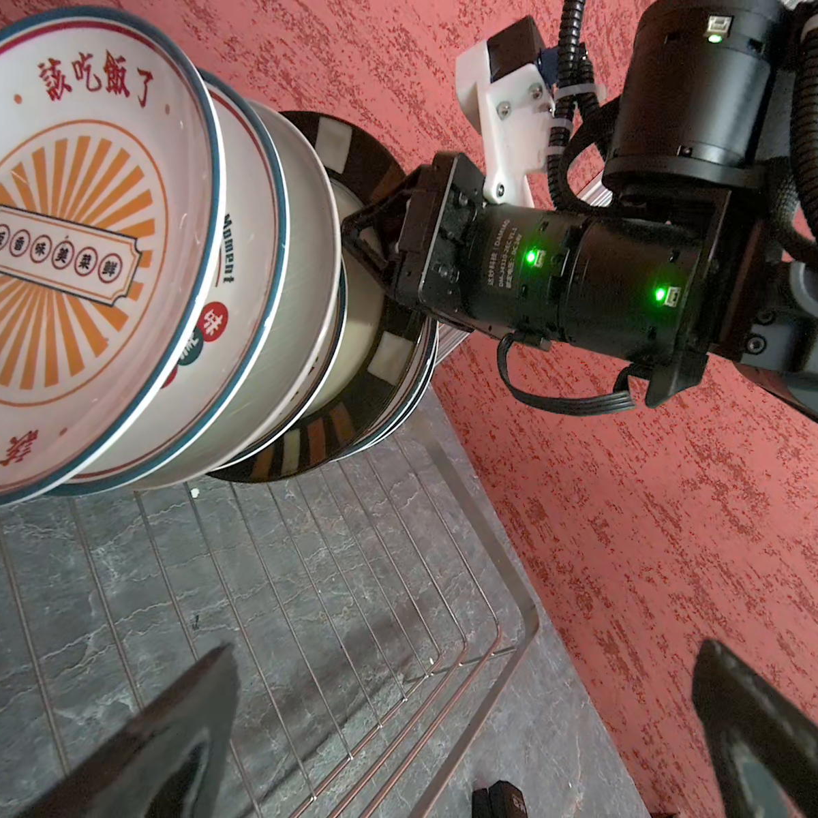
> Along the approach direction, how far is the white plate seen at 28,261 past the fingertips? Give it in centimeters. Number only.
15.2
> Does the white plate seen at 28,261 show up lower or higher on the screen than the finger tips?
higher
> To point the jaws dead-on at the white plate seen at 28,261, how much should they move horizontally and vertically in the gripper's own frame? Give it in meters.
0.193 to the left, 0.050 up
